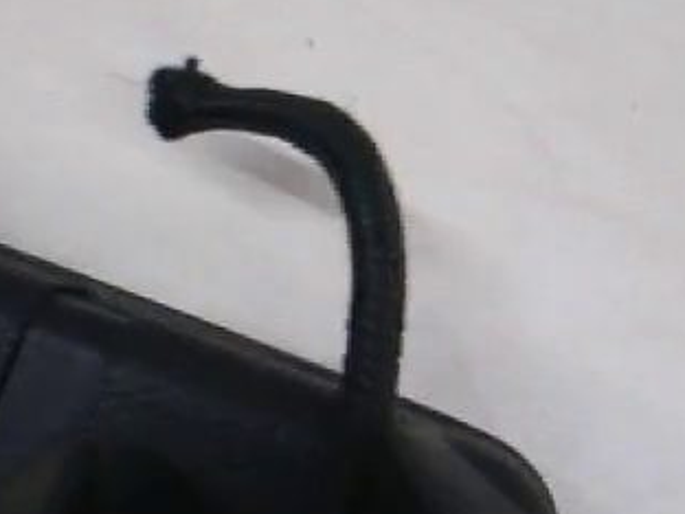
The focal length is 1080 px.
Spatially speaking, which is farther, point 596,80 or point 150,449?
point 596,80

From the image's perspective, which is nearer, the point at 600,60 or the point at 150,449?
the point at 150,449

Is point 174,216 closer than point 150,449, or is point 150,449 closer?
point 150,449

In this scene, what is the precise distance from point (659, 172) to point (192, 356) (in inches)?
4.09

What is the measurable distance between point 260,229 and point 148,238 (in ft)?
0.073

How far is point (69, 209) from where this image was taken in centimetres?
21.1

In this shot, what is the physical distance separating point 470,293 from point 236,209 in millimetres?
47

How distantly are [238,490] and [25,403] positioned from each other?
31 mm

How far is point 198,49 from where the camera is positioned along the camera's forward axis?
0.216m

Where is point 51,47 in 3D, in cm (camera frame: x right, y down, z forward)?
(-5.9, -4.3, 21.7)

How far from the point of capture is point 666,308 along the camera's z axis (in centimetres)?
20.3

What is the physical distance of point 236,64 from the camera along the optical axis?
0.704 ft

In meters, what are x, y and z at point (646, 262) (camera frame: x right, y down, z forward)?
(0.054, 0.001, 0.205)

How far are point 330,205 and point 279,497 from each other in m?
0.081

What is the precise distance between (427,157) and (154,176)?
53 millimetres

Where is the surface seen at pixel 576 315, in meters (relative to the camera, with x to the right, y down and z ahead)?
(0.042, 0.011, 0.203)

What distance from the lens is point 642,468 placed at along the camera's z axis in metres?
0.198

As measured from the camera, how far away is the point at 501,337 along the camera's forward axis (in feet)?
0.666

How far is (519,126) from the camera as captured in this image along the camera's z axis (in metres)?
0.210

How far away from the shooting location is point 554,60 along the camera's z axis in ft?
0.696

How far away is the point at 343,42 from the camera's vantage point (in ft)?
0.704
